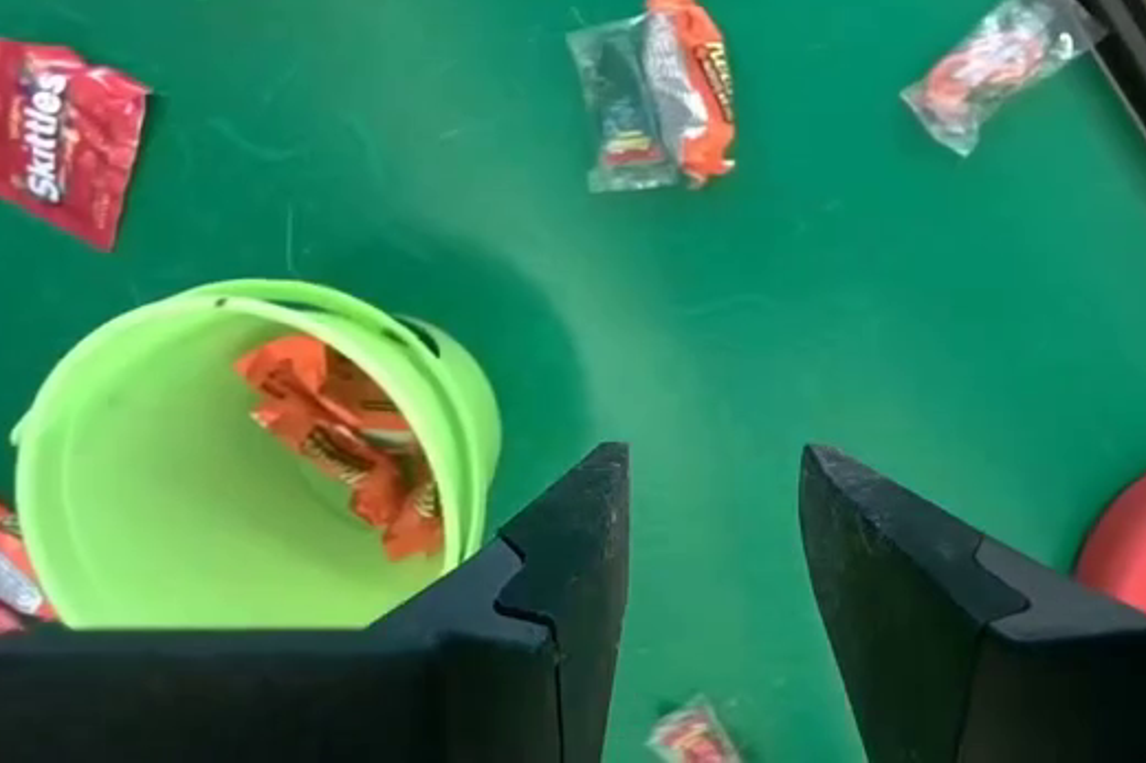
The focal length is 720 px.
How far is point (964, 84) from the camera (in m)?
0.29
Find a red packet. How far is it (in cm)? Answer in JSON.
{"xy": [56, 111], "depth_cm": 31.3}
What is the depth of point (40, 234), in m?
0.34
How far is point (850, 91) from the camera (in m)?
0.30
